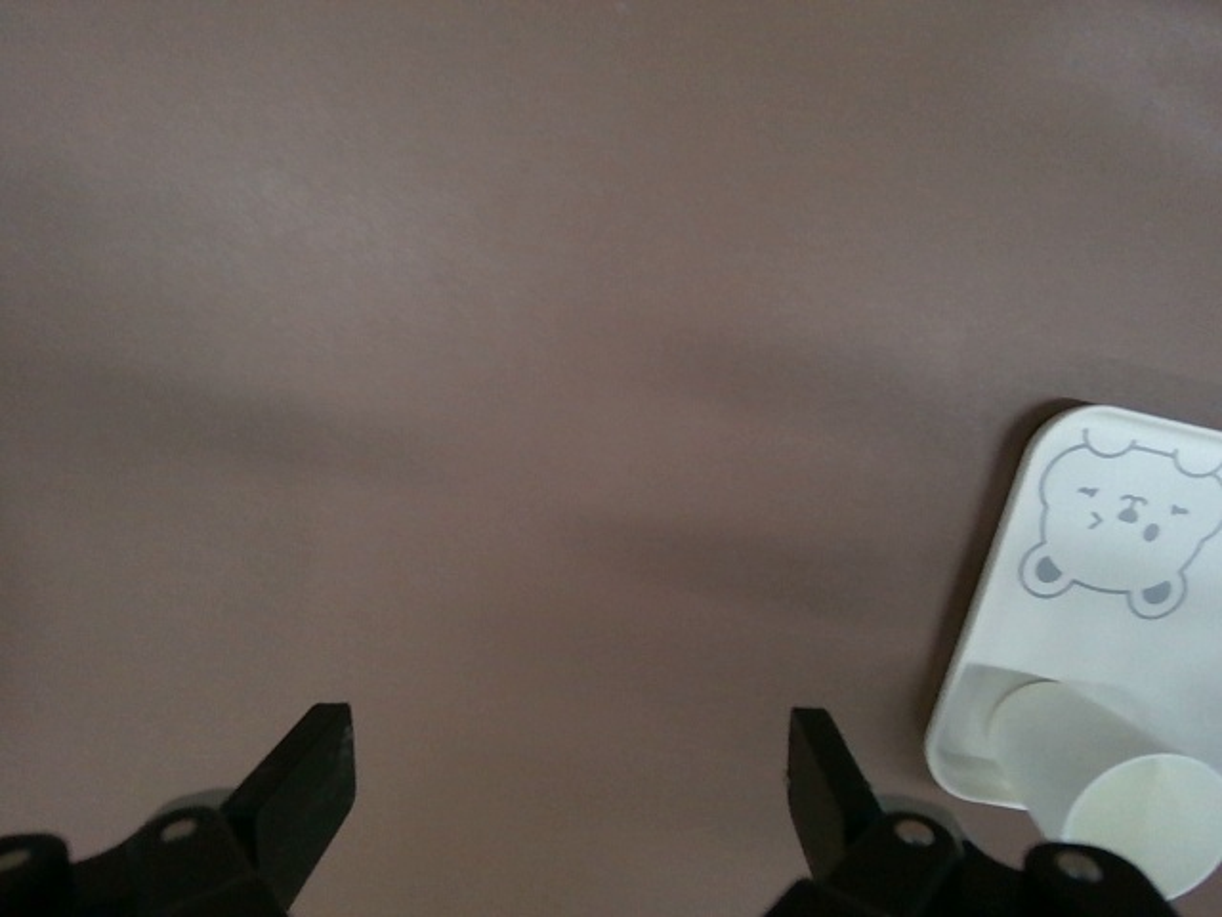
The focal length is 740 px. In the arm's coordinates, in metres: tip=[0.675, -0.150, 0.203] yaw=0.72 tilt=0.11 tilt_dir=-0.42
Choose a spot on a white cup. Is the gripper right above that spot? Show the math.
White cup: pixel (1100, 784)
Going straight down, the gripper lands at: (578, 515)
Gap right in the picture ≈ 0.224 m
Gap up in the picture ≈ -0.104 m
Picture right, in the arm's axes = (cos(yaw), sin(yaw)) = (cos(0.72), sin(0.72)) = (0.752, 0.659)
Picture up, in the arm's axes = (-sin(yaw), cos(yaw)) = (-0.659, 0.752)
Move = gap right × picture right + gap up × picture up = 0.224 × (0.752, 0.659) + (-0.104) × (-0.659, 0.752) = (0.237, 0.069) m
Goal = tip + move = (0.675, -0.150) + (0.237, 0.069) = (0.912, -0.081) m
Distance to move = √(0.237² + 0.069²) = 0.247 m
Lined up (within 0.02 m)? 0.247 ≥ 0.02, so no
